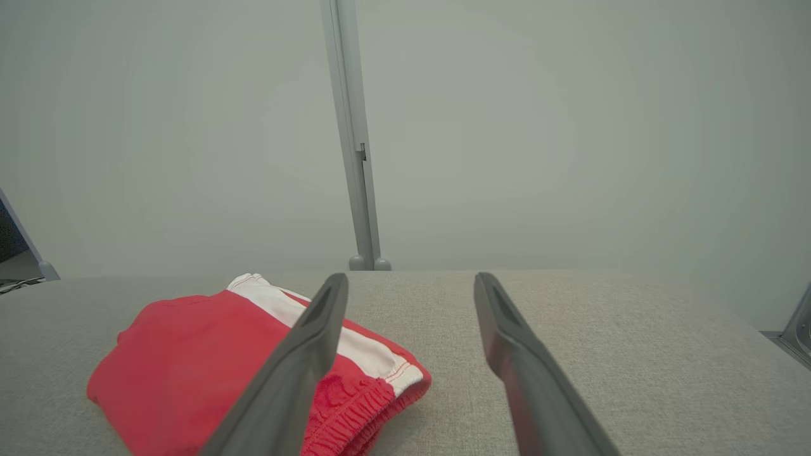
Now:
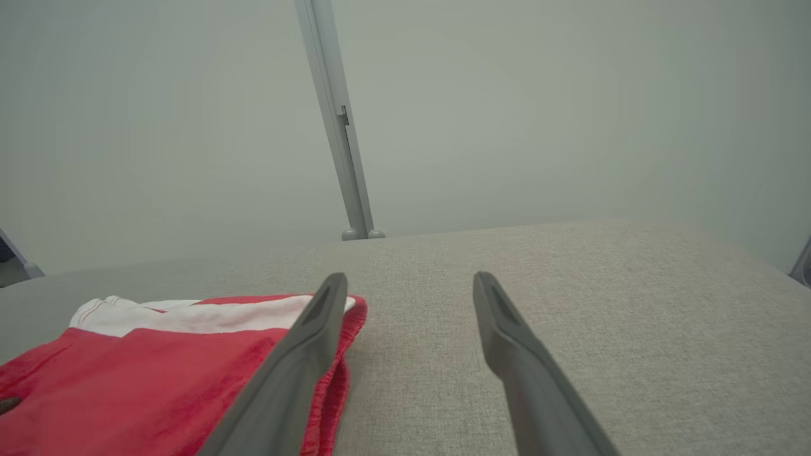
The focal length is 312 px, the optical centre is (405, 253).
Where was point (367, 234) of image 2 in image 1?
[374, 263]
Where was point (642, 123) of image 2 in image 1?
[641, 179]
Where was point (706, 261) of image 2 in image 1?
[690, 321]
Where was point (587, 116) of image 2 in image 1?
[589, 169]
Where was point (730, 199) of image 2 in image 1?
[725, 255]
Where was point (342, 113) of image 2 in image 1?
[361, 149]
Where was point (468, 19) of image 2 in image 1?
[483, 76]
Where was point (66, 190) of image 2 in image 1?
[91, 198]
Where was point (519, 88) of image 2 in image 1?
[526, 139]
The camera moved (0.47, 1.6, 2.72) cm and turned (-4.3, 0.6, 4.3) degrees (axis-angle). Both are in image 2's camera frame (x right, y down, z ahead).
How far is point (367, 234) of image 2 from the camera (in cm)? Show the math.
In image 1: (374, 263)
Lens distortion: small
Without the rotation = (374, 263) rotated by (4.3, -0.6, -4.3) degrees = (371, 242)
Shift in y = 242 - 234 = 8 px, too small to triangulate
Depth ≈ 74.8 cm
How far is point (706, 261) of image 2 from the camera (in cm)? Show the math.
In image 1: (690, 321)
Lens distortion: too large to triangulate
Depth ≈ 28.2 cm
